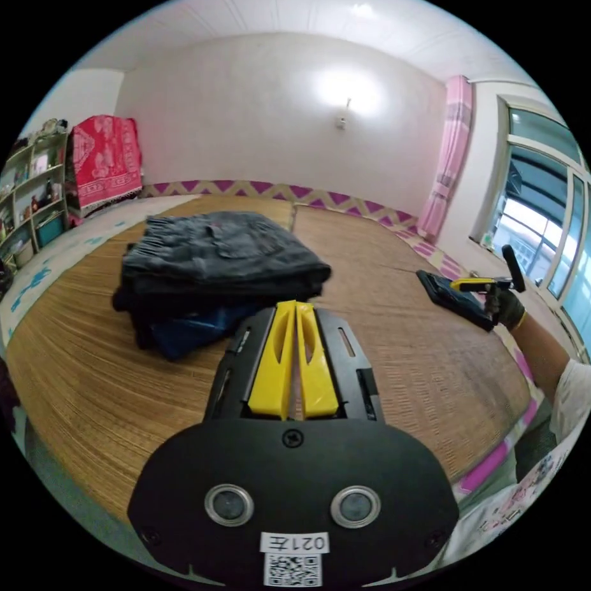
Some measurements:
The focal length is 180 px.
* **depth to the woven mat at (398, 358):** 0.351 m.
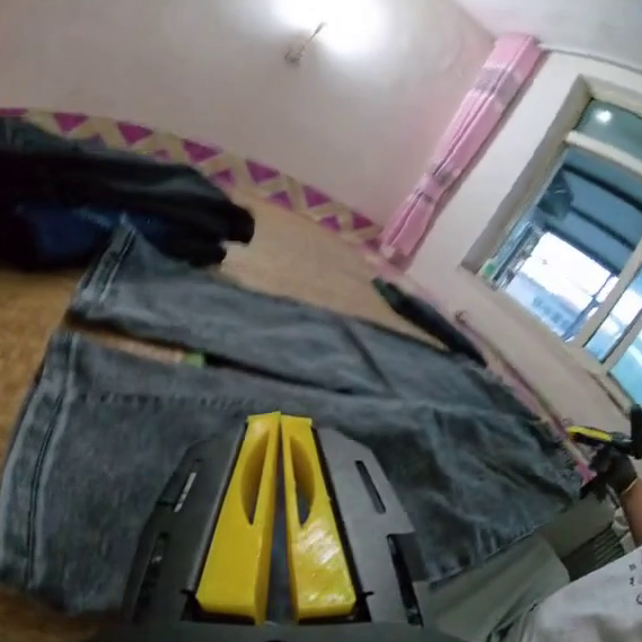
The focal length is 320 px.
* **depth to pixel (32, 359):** 0.192 m.
